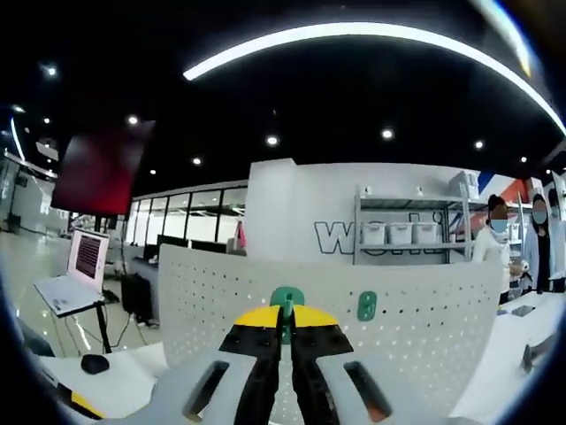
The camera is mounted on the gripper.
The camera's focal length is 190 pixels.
The picture puts pixel <256, 250> at a depth of 2.7 m.
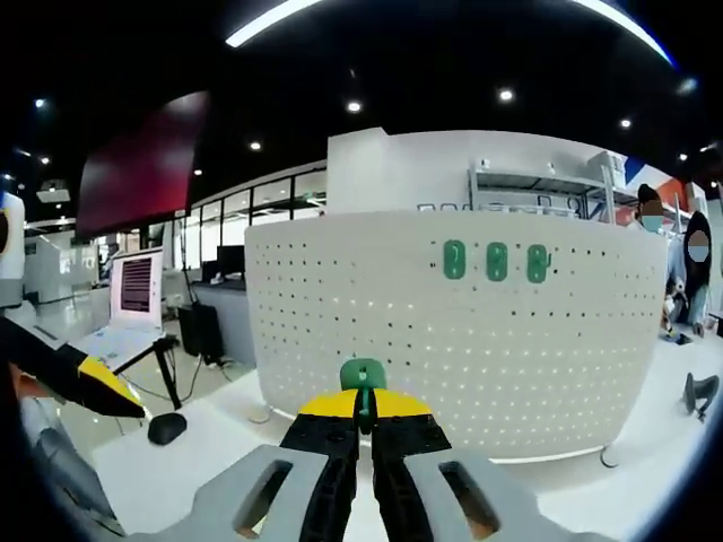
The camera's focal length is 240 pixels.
The picture puts pixel <215, 398> at a depth of 0.4 m.
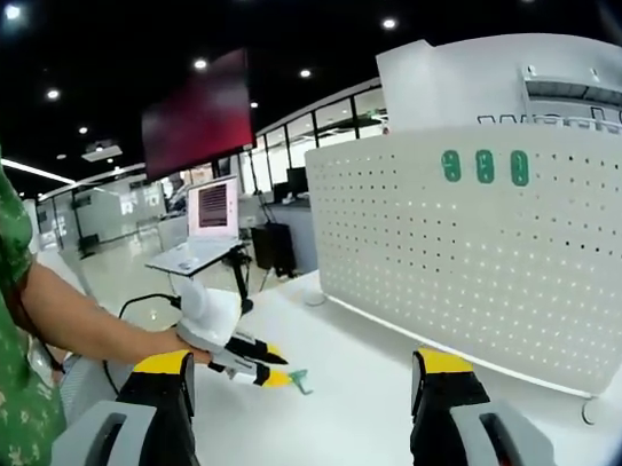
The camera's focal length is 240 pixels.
The picture puts pixel <343, 112> at a depth of 4.0 m.
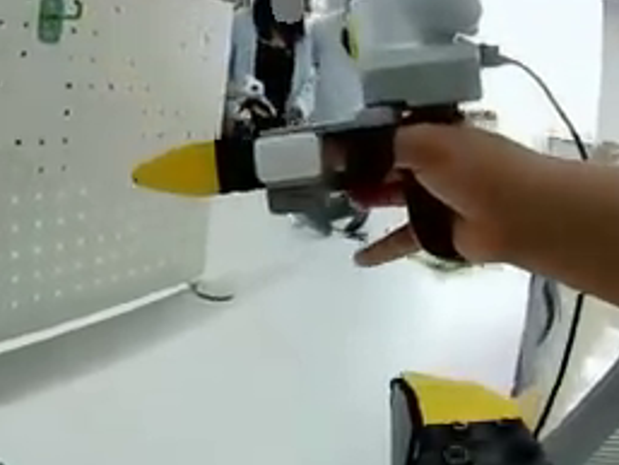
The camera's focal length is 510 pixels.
The picture puts pixel <232, 285> at a depth of 0.7 m.
